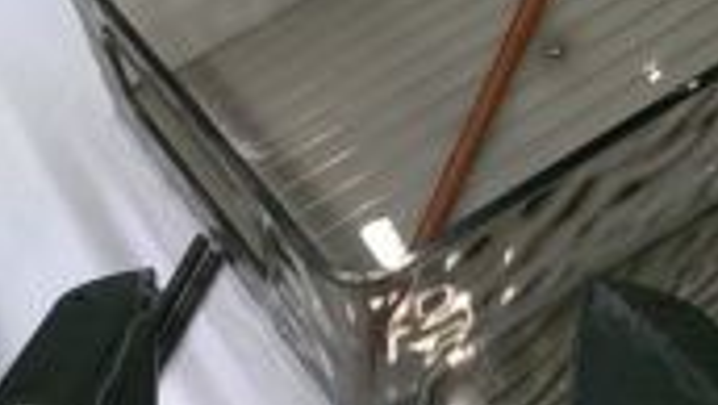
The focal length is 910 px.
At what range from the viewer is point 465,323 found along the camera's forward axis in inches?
8.00

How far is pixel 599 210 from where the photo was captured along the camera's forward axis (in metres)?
0.204

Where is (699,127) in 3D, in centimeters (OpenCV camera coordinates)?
(7.4, -1.6, 20.8)

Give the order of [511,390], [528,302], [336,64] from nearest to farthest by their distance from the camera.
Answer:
[511,390], [528,302], [336,64]

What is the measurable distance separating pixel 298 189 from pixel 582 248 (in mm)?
98

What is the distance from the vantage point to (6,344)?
0.252 m

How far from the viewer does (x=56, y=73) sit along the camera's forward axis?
0.318 metres

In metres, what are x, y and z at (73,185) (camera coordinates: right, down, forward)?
(-0.092, -0.005, 0.286)

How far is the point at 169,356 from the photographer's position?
247mm

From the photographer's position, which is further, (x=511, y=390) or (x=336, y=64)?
(x=336, y=64)

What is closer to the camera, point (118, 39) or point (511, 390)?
point (511, 390)

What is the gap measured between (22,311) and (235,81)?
10.5 cm

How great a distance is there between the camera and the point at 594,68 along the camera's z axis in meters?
0.301

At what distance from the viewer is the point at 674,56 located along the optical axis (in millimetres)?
302

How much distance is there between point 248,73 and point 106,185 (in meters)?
0.063

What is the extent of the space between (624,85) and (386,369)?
0.468 feet

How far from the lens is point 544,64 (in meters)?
0.303

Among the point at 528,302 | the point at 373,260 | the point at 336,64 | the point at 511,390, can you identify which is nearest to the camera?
the point at 511,390

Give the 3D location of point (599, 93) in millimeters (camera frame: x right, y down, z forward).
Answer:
(74, -33, 294)

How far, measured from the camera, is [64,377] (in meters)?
0.075

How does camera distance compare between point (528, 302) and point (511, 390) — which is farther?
point (528, 302)

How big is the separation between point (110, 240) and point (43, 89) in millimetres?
74

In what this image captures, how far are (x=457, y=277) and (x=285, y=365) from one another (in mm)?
77
